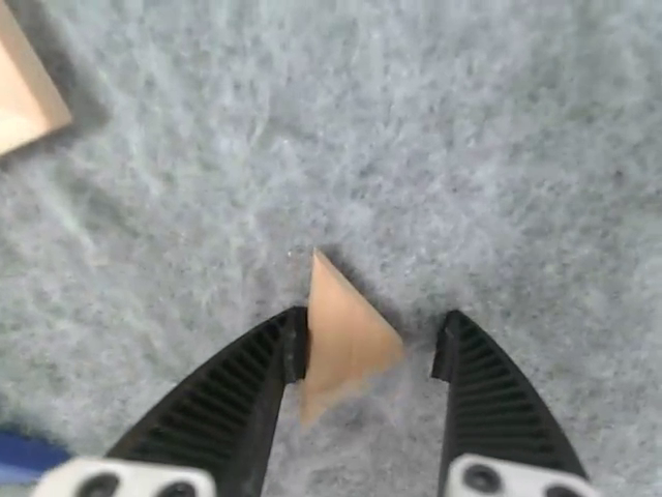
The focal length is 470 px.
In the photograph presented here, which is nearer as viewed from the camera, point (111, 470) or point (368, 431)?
point (111, 470)

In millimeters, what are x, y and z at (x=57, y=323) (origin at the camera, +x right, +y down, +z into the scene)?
(-66, 17, 108)

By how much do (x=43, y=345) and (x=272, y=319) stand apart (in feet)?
0.18

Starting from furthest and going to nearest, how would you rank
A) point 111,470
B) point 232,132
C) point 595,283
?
point 595,283
point 232,132
point 111,470

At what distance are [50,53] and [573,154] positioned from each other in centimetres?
10.5

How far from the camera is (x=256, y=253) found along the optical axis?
0.10m

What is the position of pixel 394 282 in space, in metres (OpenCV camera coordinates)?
(0.013, 0.008, 0.111)

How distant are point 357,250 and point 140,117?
0.171 feet

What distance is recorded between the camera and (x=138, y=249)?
0.10m

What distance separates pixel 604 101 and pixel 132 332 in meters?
0.12

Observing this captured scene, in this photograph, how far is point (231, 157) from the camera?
0.10 m

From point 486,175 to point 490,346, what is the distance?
1.55 inches

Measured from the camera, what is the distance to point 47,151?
0.302ft

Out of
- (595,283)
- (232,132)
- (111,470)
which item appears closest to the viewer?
(111,470)

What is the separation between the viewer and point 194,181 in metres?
0.10

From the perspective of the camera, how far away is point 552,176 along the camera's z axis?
10.2cm

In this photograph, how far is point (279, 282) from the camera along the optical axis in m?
0.11

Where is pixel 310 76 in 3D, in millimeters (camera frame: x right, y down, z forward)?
(-6, -33, 90)

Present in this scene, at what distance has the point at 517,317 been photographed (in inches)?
4.64

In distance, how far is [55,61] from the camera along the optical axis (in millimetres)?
86

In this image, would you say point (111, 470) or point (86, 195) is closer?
point (111, 470)

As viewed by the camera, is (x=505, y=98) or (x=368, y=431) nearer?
(x=505, y=98)

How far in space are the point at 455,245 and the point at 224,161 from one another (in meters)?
0.06
